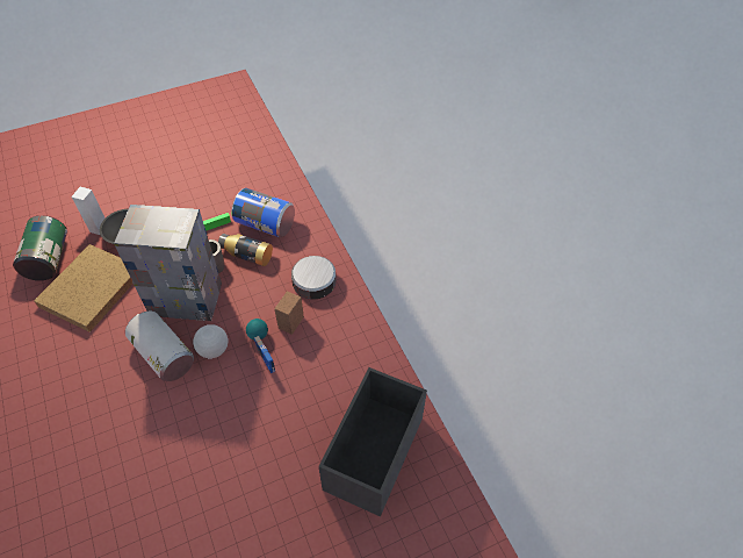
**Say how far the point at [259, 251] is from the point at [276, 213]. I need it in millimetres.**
85 millimetres.

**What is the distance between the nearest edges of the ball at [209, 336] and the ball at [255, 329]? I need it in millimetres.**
34 millimetres.

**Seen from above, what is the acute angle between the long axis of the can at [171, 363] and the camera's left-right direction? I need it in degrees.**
47°.

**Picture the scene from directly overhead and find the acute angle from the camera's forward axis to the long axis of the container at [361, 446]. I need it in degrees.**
23°.

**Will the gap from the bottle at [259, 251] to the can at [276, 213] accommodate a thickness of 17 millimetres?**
Yep.

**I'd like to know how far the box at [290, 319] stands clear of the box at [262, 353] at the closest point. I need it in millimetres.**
48 millimetres.

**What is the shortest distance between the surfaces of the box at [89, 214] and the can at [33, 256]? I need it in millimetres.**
35 millimetres.

